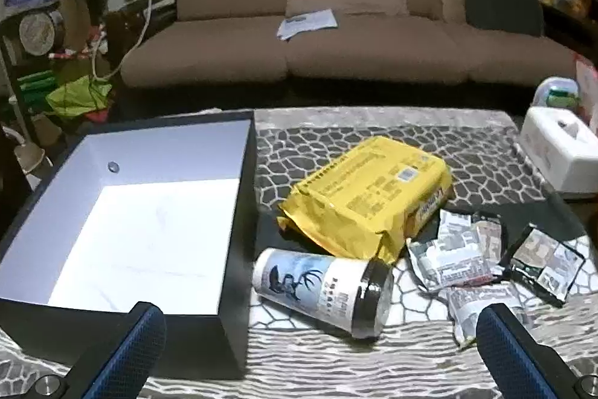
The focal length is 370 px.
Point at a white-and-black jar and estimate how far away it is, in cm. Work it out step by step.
Position in the image: (322, 289)
Edge pixels: (318, 321), (325, 256)
Span in pixels = √((325 − 318)² + (321 − 256)²) = 65 px
Physical span ≈ 6.6 cm
Depth = focal length × physical span ÷ span in pixels = 370 × 6.6 ÷ 65 = 37.6 cm
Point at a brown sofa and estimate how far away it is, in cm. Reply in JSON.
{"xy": [353, 52], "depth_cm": 115.4}
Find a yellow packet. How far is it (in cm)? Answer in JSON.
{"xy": [366, 190], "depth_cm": 45.1}
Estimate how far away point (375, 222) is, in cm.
41.0
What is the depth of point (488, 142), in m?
0.673
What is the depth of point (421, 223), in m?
0.477
